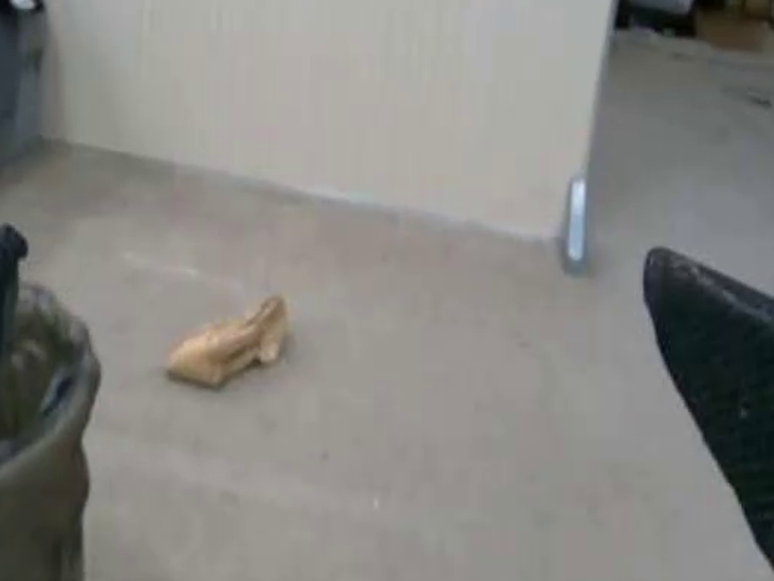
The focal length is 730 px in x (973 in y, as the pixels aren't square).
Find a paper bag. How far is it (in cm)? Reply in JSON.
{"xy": [230, 346], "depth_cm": 103.0}
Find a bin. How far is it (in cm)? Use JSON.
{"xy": [25, 578], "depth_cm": 45.8}
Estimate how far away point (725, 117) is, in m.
2.629
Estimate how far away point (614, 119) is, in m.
2.426
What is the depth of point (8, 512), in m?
0.440
